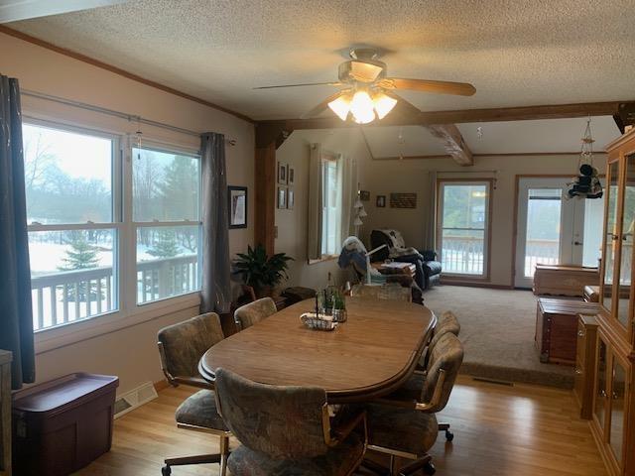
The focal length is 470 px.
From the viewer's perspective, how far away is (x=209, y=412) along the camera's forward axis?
2.24m

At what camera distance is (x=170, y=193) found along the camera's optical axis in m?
3.76

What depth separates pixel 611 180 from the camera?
283cm

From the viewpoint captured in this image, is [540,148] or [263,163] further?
[540,148]

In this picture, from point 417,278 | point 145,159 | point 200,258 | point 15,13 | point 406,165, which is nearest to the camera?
point 15,13

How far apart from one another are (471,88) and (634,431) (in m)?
1.84

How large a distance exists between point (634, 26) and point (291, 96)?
92.2 inches

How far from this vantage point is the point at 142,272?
3516 millimetres

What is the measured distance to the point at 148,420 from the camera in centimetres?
310

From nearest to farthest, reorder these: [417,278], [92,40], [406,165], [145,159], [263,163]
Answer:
[92,40], [145,159], [263,163], [417,278], [406,165]

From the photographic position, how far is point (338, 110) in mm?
2814

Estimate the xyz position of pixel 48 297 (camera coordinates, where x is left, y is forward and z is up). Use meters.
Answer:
(1.61, 2.80, -0.35)

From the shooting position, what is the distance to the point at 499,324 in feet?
18.0

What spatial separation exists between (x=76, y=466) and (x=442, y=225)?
7195 mm

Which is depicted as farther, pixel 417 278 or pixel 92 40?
pixel 417 278

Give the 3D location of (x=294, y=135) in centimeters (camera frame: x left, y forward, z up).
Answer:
(29, 572, 126)

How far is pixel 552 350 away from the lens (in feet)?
13.3

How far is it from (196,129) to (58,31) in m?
1.55

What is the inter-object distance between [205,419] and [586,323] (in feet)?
8.44

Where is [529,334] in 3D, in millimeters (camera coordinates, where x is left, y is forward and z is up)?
(-2279, 5023, -1041)

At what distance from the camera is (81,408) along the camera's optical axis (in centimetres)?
249

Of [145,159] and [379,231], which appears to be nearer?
[145,159]

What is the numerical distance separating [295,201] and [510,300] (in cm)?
366
